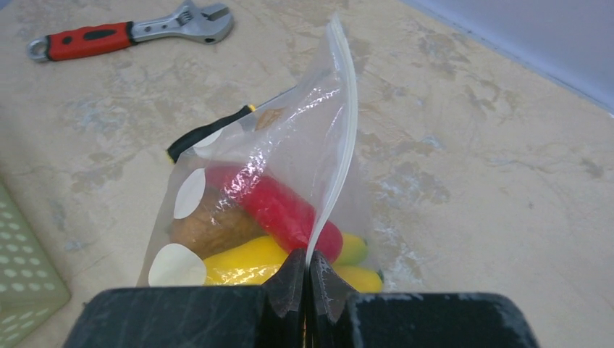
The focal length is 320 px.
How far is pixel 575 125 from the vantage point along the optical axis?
1.088ft

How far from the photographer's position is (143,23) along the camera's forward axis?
384 mm

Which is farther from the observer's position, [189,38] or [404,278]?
[189,38]

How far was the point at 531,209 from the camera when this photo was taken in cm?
30.8

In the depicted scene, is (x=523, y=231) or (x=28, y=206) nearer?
(x=523, y=231)

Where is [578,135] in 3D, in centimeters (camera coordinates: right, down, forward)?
(28.2, -4.4, 32.8)

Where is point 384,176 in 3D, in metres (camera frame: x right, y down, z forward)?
(0.074, -0.002, 0.325)

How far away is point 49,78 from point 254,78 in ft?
0.841

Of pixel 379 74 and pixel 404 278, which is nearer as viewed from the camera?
pixel 404 278

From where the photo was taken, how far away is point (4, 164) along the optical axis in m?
0.350

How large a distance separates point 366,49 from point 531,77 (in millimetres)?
190

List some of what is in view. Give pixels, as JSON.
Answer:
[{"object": "zipper", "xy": [350, 133]}]

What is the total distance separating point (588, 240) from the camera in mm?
297

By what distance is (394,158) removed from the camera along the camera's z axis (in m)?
0.330

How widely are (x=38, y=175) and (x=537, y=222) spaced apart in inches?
20.79

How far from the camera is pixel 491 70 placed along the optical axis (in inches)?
14.01

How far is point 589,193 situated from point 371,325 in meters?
0.389

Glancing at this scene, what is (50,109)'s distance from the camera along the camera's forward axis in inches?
14.52
